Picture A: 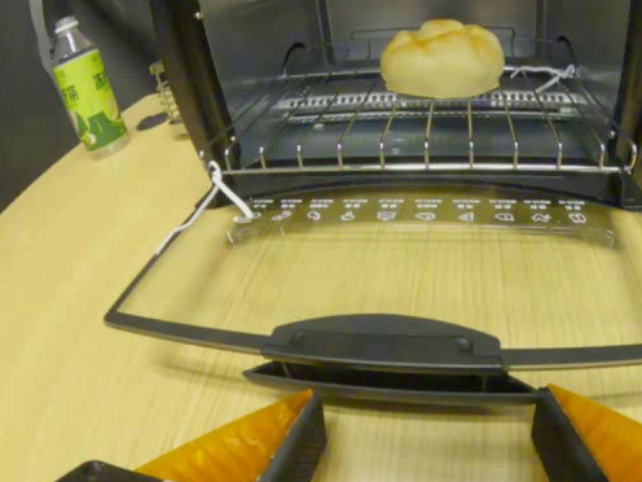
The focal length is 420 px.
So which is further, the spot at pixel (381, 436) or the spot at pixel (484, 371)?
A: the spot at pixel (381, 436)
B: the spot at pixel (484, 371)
A
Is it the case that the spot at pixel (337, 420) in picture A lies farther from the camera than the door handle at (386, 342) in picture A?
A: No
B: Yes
B
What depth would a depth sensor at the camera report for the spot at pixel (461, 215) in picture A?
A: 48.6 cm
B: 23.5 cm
B
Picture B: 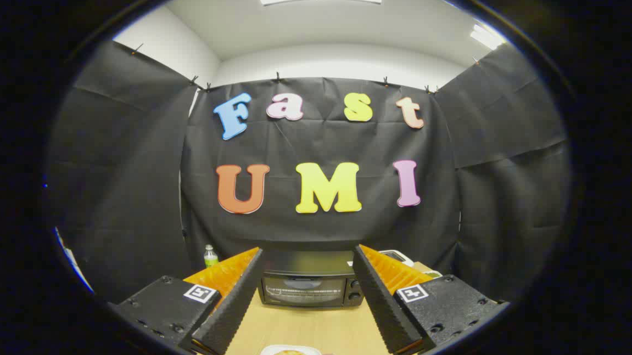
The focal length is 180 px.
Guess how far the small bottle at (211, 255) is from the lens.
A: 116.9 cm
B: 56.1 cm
B
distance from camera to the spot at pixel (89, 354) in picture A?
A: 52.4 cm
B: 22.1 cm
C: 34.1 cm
B
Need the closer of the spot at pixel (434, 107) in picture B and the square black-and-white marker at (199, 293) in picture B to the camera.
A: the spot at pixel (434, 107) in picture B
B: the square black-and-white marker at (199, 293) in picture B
B
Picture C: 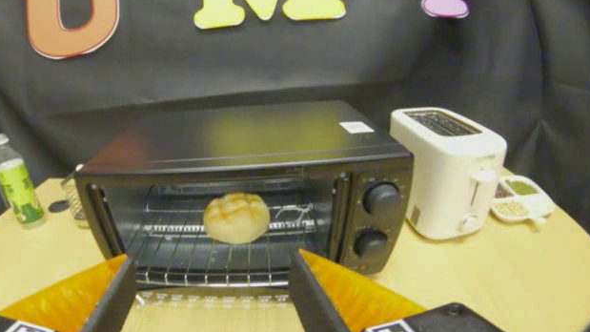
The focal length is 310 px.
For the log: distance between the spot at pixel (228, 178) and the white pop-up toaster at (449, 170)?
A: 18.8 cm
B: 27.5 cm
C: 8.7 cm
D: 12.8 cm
B
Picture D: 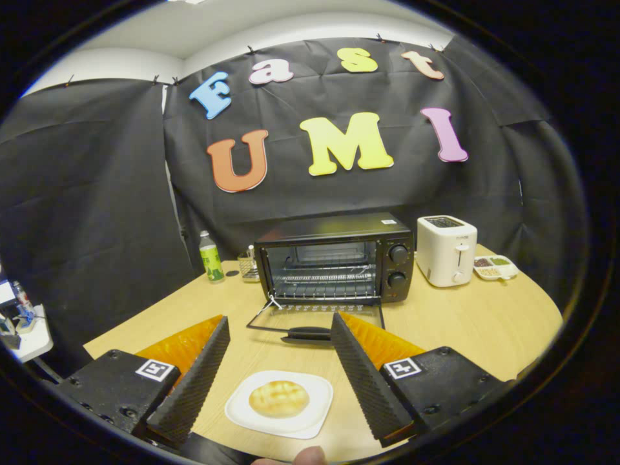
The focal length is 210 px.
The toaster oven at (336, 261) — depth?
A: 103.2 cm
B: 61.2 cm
B
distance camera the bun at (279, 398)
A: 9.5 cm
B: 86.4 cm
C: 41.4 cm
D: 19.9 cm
D
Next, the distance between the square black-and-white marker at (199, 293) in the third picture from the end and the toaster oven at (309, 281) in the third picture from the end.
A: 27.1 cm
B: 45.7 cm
B
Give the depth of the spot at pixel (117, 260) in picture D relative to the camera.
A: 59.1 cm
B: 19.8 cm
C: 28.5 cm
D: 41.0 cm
A
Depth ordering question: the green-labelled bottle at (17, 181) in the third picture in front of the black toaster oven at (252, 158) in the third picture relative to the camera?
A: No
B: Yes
A
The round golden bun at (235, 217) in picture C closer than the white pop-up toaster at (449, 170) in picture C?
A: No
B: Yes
B
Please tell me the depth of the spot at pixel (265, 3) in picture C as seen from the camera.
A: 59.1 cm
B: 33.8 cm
A
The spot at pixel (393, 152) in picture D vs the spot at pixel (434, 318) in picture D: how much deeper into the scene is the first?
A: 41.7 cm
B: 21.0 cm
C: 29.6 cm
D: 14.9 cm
A
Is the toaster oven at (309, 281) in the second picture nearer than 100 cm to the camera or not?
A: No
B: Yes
B
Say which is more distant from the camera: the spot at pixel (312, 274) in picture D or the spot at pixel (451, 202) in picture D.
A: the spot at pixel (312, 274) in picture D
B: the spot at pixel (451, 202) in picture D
B
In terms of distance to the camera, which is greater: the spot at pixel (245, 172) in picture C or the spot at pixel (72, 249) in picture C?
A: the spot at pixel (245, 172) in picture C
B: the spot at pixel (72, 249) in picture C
B
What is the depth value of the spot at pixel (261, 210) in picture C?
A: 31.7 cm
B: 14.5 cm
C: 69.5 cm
A
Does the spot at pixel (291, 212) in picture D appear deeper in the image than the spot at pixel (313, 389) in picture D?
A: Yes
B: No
A
